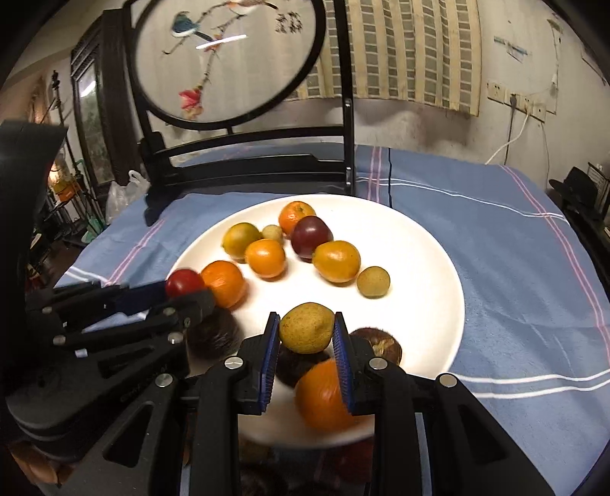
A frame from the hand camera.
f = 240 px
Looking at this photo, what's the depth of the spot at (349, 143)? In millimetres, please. 268 mm.
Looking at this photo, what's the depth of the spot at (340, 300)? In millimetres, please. 196 mm.
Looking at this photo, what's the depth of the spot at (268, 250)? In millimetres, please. 204 mm.
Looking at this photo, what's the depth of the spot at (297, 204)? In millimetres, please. 249 mm.
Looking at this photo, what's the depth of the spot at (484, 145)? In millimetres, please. 683 mm.
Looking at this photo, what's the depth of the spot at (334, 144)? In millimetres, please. 488 mm.
